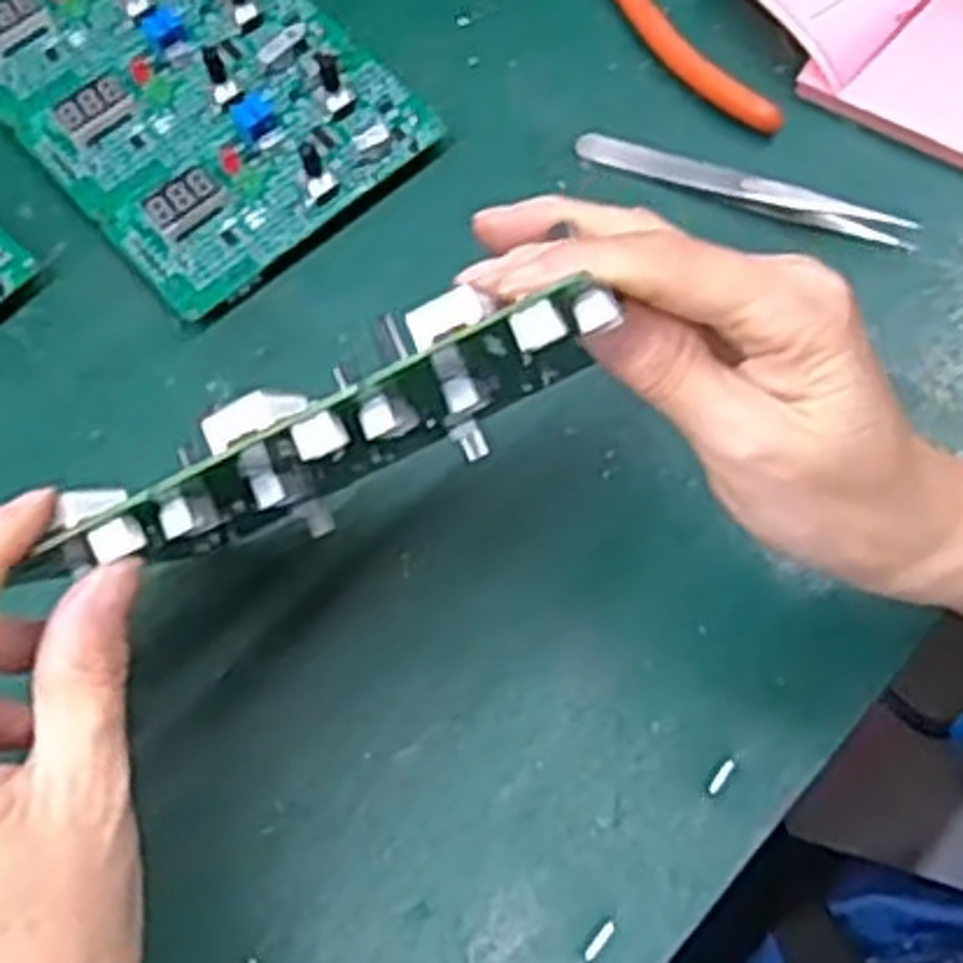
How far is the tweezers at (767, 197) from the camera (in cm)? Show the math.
Edges: (575, 145), (913, 236)
True span across the view ≈ 11.5 cm
Span in pixels = √((913 - 575)² + (236 - 145)²) = 350 px
Focal length ≈ 1310 px
Distance = focal length × true span / span in pixels = 1310 × 11.5 / 350 = 43.0 cm
